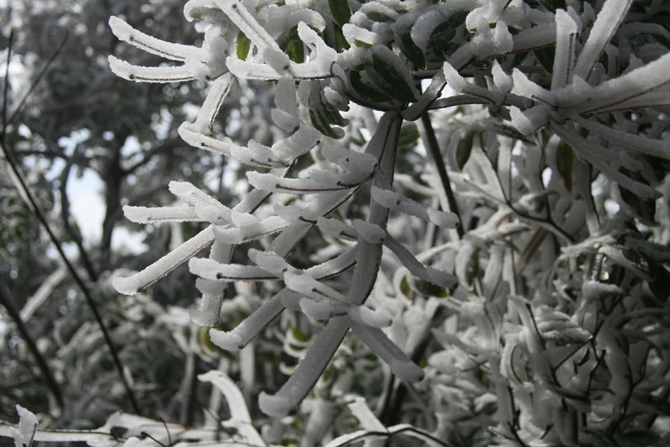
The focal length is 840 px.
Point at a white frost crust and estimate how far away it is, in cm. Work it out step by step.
Location: (163, 264)
Endpoints: (118, 291), (213, 234)
Size in pixels = √((213 − 118)² + (291 − 234)²) = 111 px
Physical size ≈ 6.3 cm
Depth = focal length × physical size ÷ size in pixels = 840 × 6.3 ÷ 111 = 47.7 cm
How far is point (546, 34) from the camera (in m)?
0.468
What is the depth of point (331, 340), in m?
0.445
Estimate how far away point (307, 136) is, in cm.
45.6
